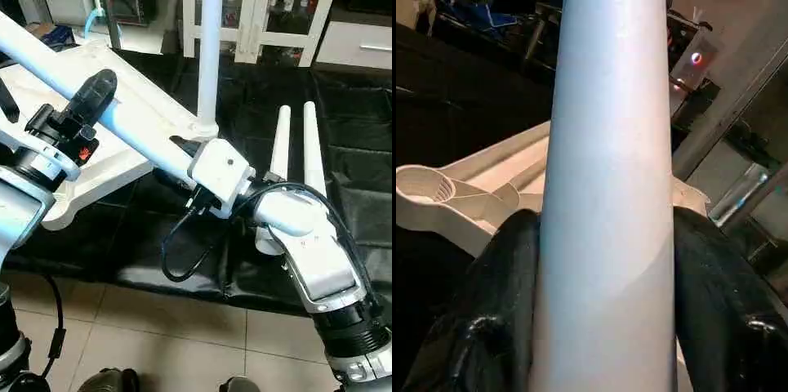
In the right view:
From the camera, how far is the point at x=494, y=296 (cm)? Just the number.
6.5

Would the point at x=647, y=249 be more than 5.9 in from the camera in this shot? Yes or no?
no

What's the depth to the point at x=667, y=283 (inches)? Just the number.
3.4

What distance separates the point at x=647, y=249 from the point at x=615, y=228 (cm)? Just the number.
1.0

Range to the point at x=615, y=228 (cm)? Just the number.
8.3

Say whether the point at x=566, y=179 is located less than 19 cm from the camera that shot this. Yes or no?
yes

